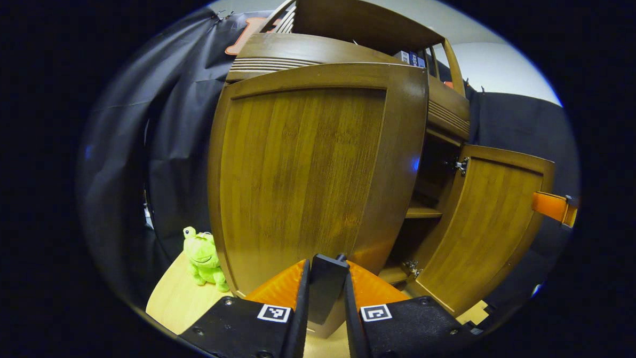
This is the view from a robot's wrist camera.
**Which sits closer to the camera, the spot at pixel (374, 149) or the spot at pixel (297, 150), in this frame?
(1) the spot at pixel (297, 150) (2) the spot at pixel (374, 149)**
(2) the spot at pixel (374, 149)

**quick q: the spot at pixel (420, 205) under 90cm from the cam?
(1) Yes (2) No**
(1) Yes

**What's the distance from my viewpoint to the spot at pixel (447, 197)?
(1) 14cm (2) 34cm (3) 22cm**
(2) 34cm

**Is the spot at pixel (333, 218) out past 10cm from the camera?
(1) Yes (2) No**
(1) Yes

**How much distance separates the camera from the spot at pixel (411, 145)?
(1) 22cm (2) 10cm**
(2) 10cm

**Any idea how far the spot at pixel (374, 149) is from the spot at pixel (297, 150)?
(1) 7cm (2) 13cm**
(1) 7cm

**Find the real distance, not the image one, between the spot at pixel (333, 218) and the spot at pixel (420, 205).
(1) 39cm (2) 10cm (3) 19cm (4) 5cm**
(1) 39cm

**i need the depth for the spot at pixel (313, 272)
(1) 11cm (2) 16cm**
(1) 11cm

